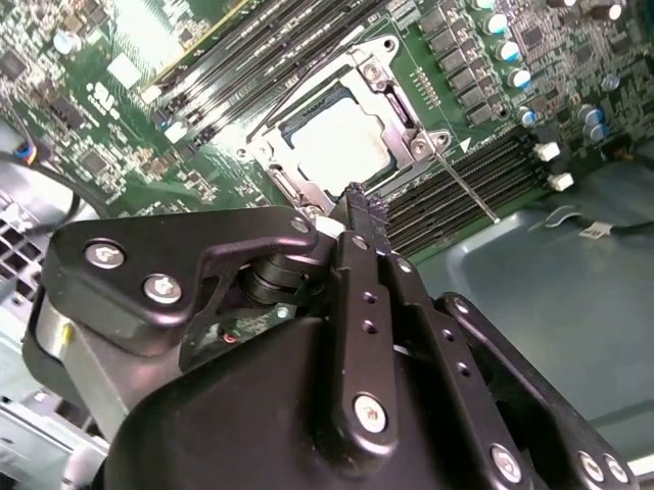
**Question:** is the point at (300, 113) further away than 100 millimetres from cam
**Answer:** Yes

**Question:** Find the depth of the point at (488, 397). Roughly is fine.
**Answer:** Around 79 millimetres

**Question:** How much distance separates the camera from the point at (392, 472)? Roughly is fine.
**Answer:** Around 63 millimetres

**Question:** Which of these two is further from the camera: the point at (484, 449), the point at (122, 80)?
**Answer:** The point at (122, 80)

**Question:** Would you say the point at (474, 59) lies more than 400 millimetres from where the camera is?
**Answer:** No

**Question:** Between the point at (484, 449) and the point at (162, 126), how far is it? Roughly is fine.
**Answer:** Around 196 millimetres

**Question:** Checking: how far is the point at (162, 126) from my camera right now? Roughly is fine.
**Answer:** Around 201 millimetres

